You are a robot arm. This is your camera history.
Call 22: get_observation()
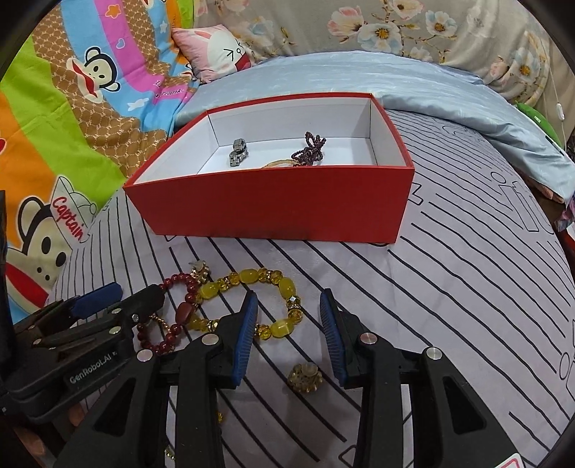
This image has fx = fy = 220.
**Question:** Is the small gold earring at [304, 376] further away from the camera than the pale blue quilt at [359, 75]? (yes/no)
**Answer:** no

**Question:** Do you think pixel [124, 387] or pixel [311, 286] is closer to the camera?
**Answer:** pixel [124, 387]

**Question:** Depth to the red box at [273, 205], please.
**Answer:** around 0.145 m

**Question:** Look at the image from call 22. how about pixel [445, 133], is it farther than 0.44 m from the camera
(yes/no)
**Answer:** no

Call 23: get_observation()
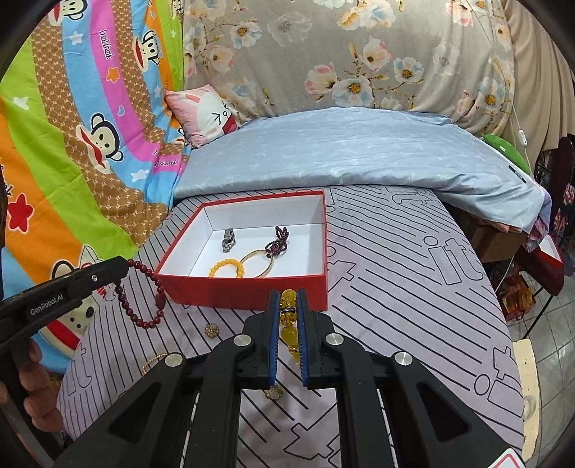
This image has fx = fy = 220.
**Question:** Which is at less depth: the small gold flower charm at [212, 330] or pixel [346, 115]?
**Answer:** the small gold flower charm at [212, 330]

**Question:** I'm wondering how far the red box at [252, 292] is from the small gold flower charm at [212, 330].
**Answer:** around 0.076 m

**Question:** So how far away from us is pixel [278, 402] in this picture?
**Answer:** around 0.184 m

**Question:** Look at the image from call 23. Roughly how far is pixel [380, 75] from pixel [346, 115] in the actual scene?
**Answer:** around 0.311 m

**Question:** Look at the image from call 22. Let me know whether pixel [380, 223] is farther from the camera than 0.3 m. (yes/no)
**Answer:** no

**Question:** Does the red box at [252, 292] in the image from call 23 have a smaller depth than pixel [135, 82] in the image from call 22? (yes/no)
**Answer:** yes

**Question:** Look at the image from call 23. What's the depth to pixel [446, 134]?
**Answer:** around 0.734 m

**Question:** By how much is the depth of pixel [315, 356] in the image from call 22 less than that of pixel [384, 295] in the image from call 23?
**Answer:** 0.142 m

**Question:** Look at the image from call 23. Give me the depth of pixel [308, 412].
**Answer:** around 0.171 m

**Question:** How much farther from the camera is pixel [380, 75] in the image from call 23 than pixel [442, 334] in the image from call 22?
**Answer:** 0.729 m

